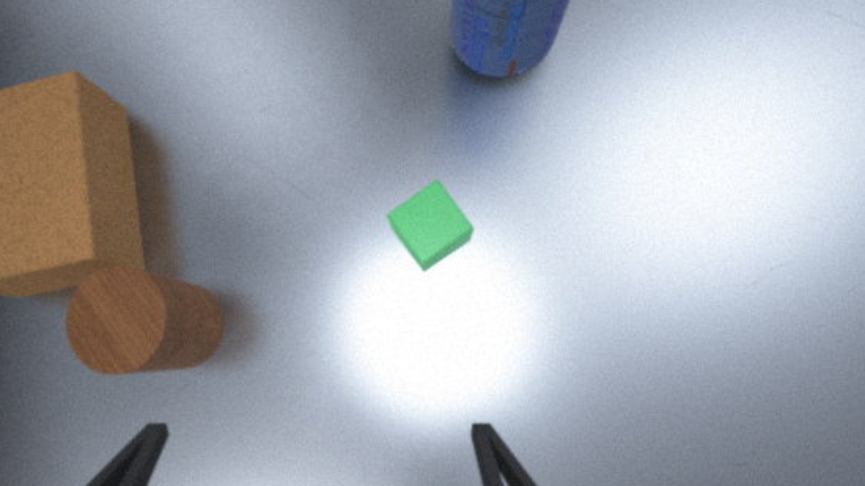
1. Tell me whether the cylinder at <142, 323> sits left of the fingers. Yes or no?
yes
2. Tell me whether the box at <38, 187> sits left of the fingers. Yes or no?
yes
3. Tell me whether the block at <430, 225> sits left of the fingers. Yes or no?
no
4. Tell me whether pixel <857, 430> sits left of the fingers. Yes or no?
no
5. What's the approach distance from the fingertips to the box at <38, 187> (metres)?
0.143 m
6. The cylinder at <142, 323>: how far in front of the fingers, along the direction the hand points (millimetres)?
84 mm
